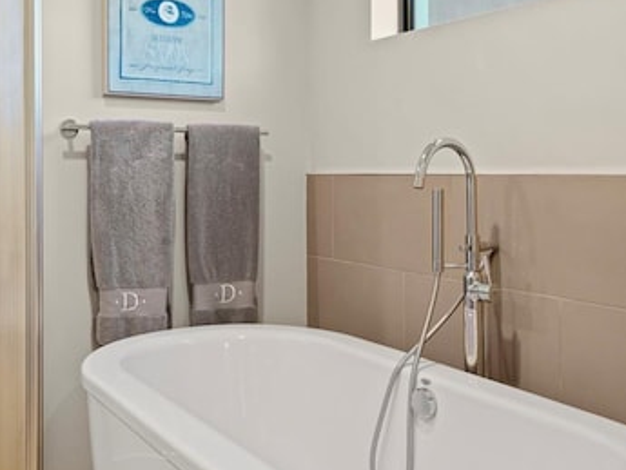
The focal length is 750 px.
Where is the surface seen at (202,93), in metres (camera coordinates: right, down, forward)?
(-0.38, -0.49, 2.54)

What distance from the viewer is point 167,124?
7.95 ft

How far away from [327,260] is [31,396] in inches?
42.5

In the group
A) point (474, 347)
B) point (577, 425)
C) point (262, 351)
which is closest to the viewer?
point (577, 425)

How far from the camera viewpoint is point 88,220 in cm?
238

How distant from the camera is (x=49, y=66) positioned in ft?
7.60

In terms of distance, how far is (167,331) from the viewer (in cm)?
235

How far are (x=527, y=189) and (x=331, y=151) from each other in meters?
0.94

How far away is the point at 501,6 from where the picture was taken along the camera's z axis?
2160mm

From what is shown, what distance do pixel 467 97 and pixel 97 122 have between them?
3.74 feet

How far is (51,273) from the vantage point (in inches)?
92.6

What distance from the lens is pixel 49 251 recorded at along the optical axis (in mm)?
2345

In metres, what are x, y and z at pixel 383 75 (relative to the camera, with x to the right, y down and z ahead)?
(0.23, -0.52, 2.40)

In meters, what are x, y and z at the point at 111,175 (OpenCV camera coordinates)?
(-0.64, -0.19, 2.36)

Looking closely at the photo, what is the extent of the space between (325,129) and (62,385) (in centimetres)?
124

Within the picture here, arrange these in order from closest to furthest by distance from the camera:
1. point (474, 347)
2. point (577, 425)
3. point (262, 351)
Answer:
point (577, 425), point (474, 347), point (262, 351)

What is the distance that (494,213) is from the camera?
1.97 meters

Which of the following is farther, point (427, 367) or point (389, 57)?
point (389, 57)

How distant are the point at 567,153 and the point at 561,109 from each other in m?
0.11

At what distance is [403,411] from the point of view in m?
1.88

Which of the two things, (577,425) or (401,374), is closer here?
(577,425)

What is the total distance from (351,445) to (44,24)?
156 cm
